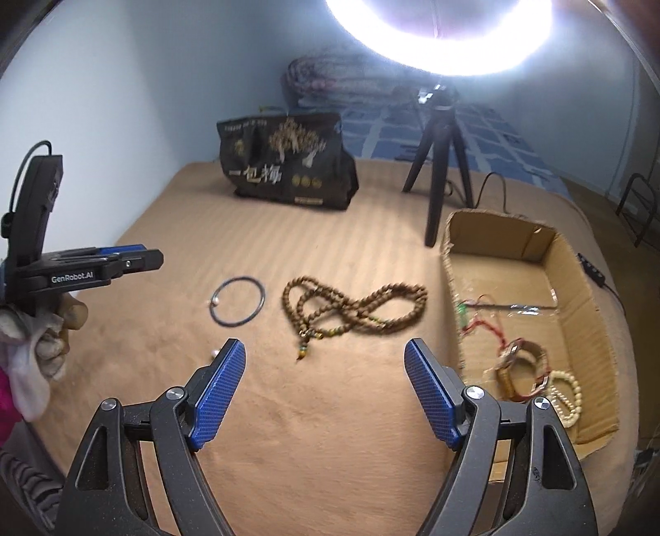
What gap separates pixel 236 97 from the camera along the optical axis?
0.665m

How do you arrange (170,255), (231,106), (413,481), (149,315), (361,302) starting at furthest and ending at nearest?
(231,106)
(170,255)
(149,315)
(361,302)
(413,481)

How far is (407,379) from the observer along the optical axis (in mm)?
200

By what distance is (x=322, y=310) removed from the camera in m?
0.248

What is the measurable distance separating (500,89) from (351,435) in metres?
1.657

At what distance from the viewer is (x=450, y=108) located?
0.732 ft

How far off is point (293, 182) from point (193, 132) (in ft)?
1.488

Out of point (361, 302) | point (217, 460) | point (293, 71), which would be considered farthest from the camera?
point (293, 71)

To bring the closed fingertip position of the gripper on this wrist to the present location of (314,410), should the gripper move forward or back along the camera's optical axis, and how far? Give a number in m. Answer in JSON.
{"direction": "forward", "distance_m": 0.064}

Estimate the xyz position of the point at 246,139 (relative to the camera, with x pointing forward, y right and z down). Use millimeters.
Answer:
(357, -128, -218)

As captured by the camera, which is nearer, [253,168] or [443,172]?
[443,172]

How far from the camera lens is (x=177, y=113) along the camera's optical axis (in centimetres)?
48.3

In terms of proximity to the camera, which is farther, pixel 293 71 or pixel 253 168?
pixel 293 71

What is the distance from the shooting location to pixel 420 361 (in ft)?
0.305

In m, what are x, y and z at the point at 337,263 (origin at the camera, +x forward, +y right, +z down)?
(0.301, 0.015, -0.013)

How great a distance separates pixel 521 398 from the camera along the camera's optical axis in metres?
0.149

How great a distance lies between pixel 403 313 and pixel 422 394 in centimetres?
16.3

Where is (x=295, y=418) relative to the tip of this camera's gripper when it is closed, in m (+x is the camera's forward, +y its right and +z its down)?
(0.060, -0.026, 0.086)

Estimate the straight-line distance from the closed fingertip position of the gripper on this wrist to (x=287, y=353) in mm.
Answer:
116

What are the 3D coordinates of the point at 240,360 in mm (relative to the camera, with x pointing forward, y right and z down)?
(107, -39, 40)

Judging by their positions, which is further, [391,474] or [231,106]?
[231,106]

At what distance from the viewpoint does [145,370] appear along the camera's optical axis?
22.8 cm

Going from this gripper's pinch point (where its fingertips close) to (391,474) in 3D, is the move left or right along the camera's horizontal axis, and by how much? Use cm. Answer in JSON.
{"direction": "right", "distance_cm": 5.1}

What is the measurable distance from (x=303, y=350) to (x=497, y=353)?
0.188 m

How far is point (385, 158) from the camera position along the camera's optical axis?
1.655 ft

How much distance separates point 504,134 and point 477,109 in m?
0.385

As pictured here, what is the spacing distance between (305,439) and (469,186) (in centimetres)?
37.1
